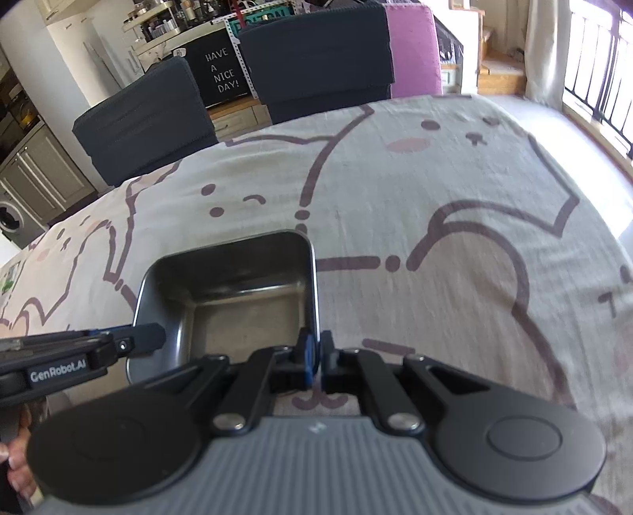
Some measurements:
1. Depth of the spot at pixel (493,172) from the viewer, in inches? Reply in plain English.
The spot at pixel (493,172) sits about 9.8 inches away.
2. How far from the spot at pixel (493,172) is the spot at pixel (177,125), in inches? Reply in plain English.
It comes to 29.7 inches.
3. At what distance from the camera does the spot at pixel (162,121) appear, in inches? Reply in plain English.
Estimated at 24.9 inches.
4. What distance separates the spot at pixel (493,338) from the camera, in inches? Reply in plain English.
Roughly 6.8 inches.
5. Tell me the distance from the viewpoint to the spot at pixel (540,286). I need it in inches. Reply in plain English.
About 7.1 inches.
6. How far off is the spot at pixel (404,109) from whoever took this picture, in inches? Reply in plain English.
13.1 inches or so.
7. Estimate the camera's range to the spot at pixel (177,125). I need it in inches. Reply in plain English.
Roughly 26.0 inches from the viewpoint.
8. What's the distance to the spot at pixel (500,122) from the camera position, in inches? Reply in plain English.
It's 11.5 inches away.
